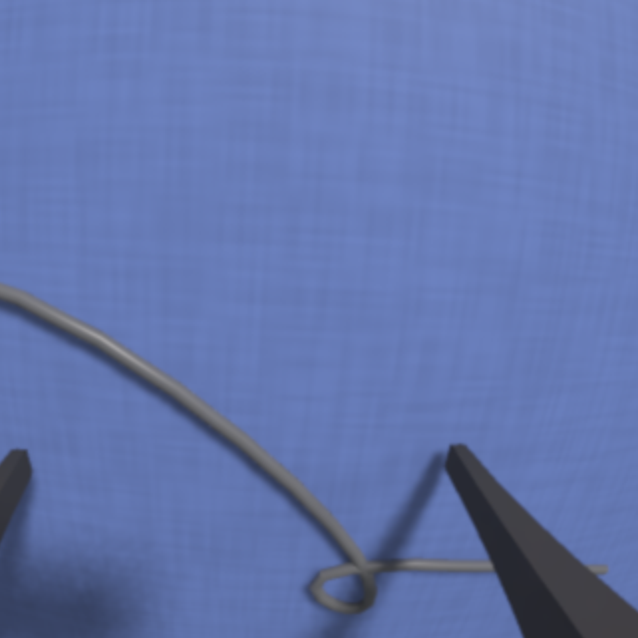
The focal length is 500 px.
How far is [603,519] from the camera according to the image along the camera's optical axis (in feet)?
0.455

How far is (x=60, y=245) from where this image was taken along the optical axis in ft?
0.311

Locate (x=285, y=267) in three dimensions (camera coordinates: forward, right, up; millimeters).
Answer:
(102, -7, 10)

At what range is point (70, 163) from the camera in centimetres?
9.0

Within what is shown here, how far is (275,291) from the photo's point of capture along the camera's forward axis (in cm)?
10.3

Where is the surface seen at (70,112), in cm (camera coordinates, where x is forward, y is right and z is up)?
(8.7, -4.9, 4.1)

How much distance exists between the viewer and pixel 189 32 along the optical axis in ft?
0.278

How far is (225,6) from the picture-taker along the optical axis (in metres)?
0.084

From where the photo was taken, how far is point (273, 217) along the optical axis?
0.323ft

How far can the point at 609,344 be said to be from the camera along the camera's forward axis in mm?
118

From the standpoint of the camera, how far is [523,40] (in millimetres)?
92
